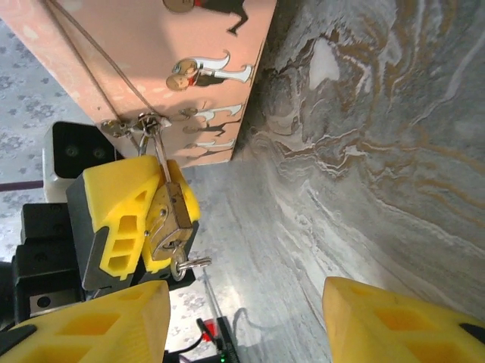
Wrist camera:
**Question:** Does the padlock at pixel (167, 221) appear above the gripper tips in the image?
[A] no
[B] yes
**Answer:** [B]

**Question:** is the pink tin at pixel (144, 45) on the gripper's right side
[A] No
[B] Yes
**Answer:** [A]

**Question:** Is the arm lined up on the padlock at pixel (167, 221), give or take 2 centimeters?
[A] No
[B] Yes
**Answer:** [A]

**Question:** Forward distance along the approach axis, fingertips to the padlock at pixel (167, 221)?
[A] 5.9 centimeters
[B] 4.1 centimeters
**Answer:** [B]

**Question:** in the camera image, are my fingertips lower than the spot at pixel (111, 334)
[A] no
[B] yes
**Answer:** [A]

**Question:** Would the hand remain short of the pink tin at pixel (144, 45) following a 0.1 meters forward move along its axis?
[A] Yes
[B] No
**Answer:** [B]

